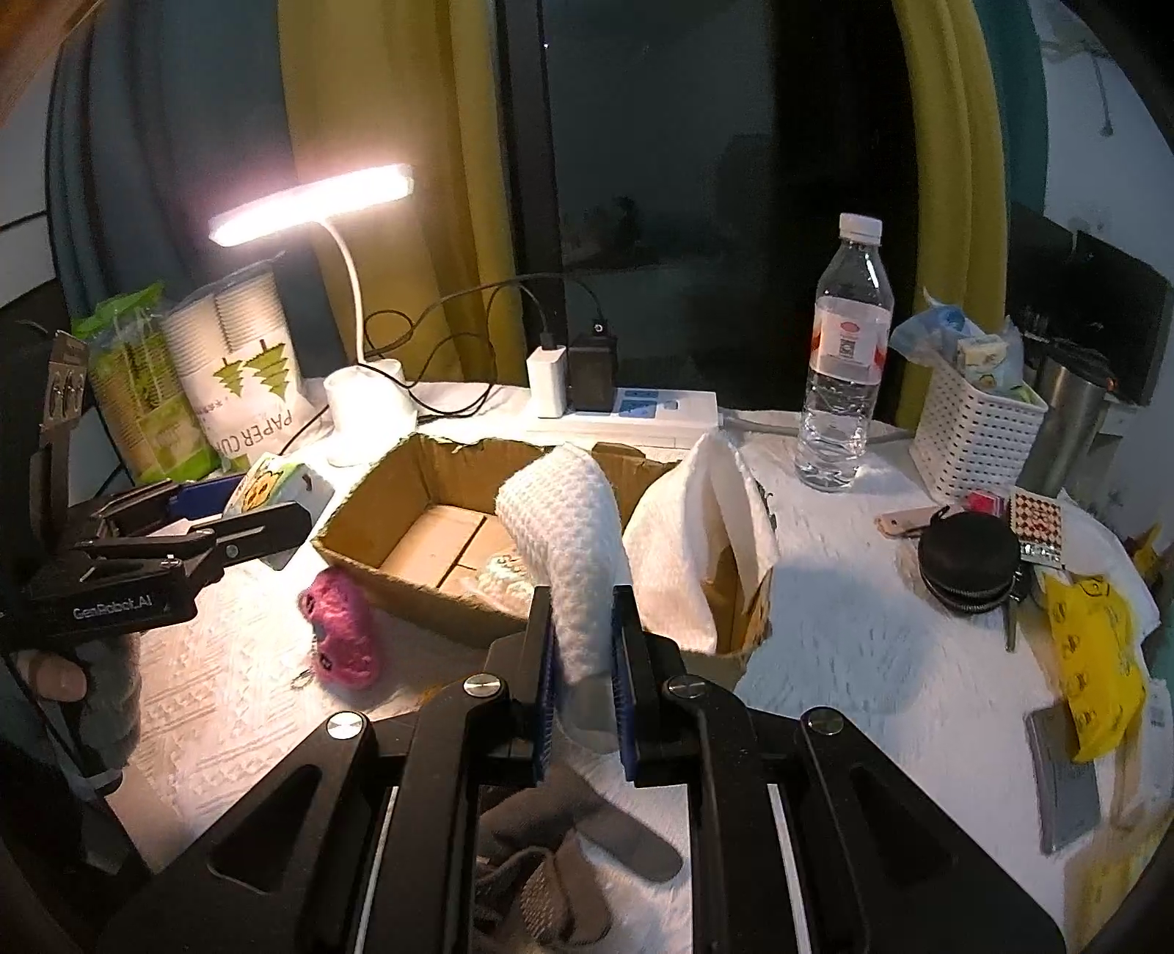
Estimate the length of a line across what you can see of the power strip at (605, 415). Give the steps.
Physical size ≈ 18.2 cm
Endpoints: (527, 411), (719, 421)
Apparent size = √((719 - 527)² + (421 - 411)²) = 192 px
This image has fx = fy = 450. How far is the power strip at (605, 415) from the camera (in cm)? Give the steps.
Depth = focal length × physical size / apparent size = 450 × 18.2 / 192 = 42.7 cm
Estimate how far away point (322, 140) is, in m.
0.378
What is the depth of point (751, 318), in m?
0.824
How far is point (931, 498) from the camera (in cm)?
31.7
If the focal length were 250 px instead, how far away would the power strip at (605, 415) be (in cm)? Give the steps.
Depth = focal length × physical size / apparent size = 250 × 18.2 / 192 = 23.7 cm
